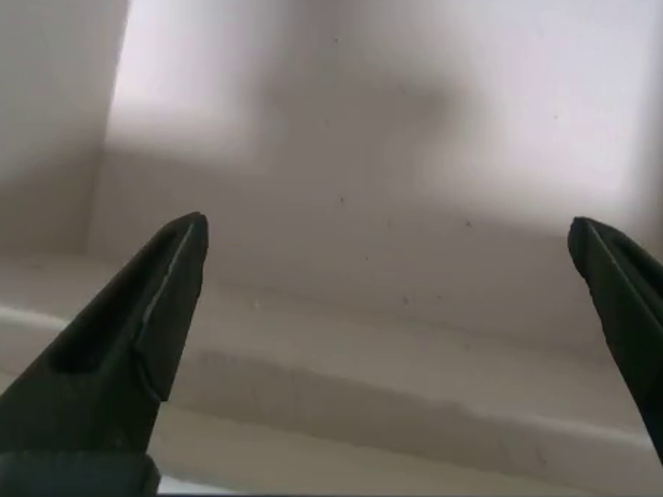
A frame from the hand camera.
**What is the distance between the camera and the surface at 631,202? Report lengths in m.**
approx. 0.263 meters

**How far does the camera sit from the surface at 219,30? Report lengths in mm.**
approx. 280 millimeters

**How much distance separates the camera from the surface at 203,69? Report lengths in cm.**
approx. 28.4 centimeters

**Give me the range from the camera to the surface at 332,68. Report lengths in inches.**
approx. 10.8 inches

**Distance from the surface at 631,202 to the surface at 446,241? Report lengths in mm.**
approx. 107 millimeters

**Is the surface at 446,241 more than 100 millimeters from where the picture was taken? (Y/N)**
Y

